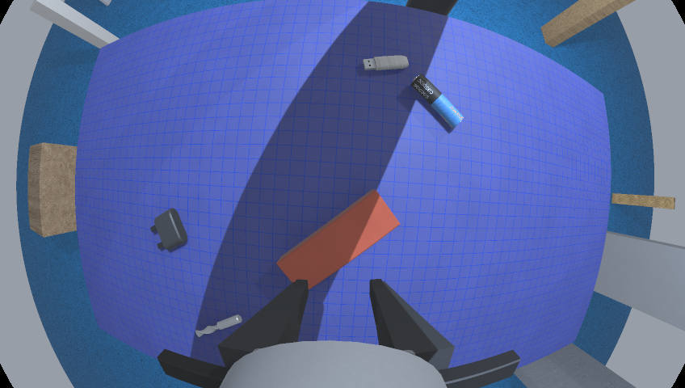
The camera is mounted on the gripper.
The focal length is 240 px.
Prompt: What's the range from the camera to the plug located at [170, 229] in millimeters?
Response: ~216 mm

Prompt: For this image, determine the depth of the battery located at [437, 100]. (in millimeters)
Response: ~219 mm

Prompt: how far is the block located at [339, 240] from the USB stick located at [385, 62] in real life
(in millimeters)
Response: ~188 mm

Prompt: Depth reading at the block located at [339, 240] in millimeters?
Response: ~213 mm

